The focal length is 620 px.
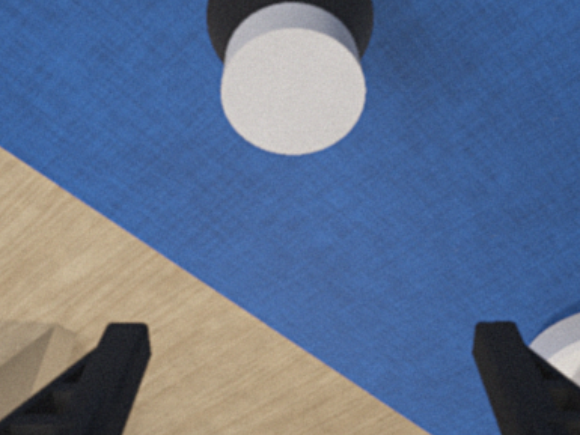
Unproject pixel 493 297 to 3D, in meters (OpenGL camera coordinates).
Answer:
(0.116, -0.046, -0.354)

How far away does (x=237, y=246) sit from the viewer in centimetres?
32.4

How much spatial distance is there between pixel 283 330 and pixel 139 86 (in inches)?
6.75

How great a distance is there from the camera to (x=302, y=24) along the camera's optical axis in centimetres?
12.1

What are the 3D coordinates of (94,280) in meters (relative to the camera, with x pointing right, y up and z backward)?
(-0.457, -0.146, -1.503)

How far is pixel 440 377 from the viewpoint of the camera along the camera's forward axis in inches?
15.86

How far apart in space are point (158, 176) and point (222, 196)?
0.031m

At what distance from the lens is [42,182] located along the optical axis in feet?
4.304

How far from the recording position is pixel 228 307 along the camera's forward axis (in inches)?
62.03

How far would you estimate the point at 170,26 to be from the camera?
0.245m

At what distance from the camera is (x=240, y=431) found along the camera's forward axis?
1.938 metres

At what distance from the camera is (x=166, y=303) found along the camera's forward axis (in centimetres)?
155.9
